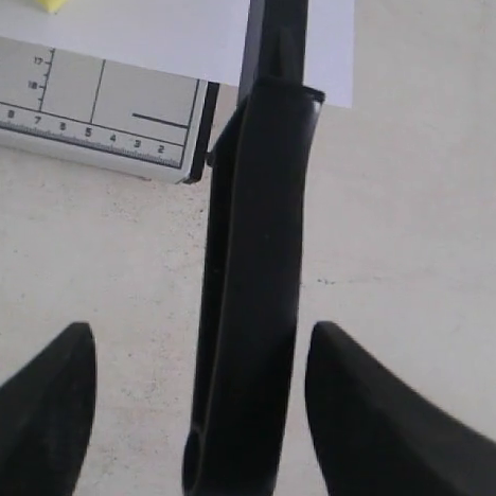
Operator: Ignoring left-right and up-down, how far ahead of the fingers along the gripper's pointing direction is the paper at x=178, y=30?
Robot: 0.136 m
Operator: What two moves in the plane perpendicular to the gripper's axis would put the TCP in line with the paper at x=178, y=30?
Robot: left by 0.010 m and up by 0.069 m
